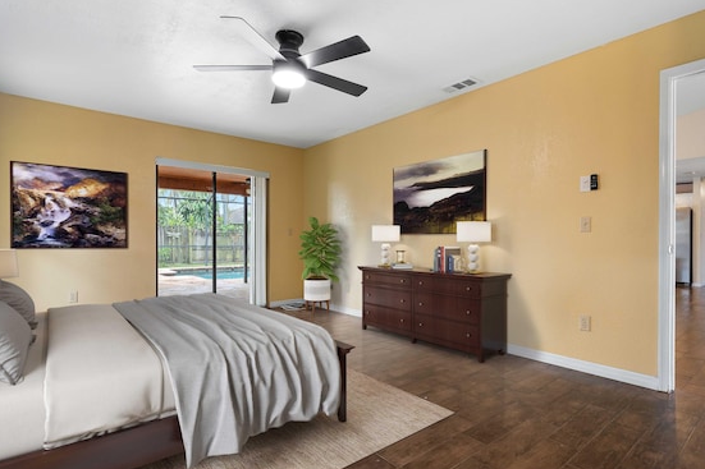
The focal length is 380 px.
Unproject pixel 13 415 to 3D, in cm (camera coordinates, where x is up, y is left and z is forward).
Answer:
(-72, 134, 150)

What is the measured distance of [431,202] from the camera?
475 centimetres

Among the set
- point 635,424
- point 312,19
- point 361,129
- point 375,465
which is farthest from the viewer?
point 361,129

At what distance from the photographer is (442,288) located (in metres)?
4.01

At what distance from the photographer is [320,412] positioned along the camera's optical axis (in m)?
2.26

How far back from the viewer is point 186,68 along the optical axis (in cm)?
369

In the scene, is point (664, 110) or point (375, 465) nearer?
point (375, 465)

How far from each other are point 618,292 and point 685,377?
0.91 metres

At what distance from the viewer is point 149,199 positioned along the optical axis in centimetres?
535

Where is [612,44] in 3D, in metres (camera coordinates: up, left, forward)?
(1.59, -2.17, 3.20)

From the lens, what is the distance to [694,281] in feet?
26.7

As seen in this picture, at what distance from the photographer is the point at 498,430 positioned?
2341 millimetres

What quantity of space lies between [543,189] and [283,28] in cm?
271

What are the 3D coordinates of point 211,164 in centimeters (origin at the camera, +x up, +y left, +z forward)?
(108, 217, 595)

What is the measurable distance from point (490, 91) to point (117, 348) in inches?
158

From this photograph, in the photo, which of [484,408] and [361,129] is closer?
[484,408]

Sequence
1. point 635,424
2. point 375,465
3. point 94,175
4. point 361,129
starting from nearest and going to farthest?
point 375,465
point 635,424
point 94,175
point 361,129

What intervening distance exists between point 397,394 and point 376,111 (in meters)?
3.56

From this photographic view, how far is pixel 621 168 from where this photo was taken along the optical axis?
3.14m

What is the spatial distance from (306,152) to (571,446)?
5957mm

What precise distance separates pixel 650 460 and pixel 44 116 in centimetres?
644

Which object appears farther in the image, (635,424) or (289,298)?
(289,298)

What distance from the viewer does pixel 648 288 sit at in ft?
9.79
